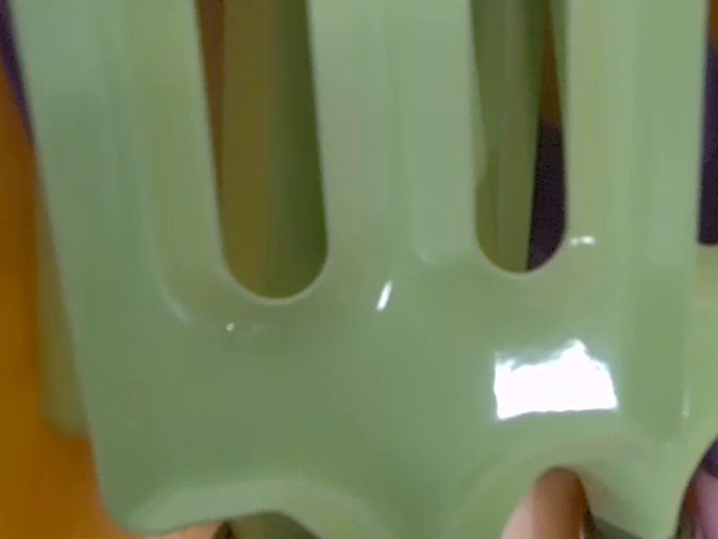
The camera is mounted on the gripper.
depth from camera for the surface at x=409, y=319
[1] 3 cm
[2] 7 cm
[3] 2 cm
[2] 7 cm
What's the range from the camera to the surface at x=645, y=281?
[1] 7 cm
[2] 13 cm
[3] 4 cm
[1] 7 cm
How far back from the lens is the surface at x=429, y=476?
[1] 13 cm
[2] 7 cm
[2] 7 cm
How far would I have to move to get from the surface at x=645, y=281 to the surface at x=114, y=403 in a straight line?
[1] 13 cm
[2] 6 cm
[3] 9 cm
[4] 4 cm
[2] 6 cm
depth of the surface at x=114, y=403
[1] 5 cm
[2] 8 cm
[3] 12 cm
[2] 8 cm
